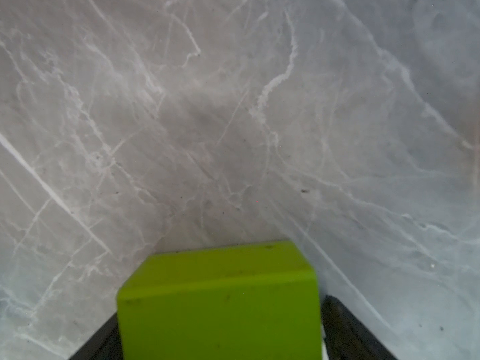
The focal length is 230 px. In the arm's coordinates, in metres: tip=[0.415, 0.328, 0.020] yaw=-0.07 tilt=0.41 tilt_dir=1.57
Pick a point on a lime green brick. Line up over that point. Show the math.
Lime green brick: pixel (219, 312)
Spot straight below the gripper: (230, 309)
Gap right in the image: about -0.002 m
Gap up in the image: about 0.015 m
Image right, in the arm's axes = (cos(yaw), sin(yaw)) = (cos(-0.07), sin(-0.07)) = (0.998, -0.070)
Image up, in the arm's axes = (-sin(yaw), cos(yaw)) = (0.070, 0.998)
Move = gap right * image right + gap up * image up = -0.002 * (0.998, -0.070) + 0.015 * (0.070, 0.998) = (-0.001, 0.015) m
Goal = tip + move = (0.415, 0.328) + (-0.001, 0.015) = (0.414, 0.343) m
Distance to move = sqrt((-0.001)^2 + 0.015^2) = 0.015 m
Already lined up (within 0.02 m)? 0.015 < 0.02, so yes
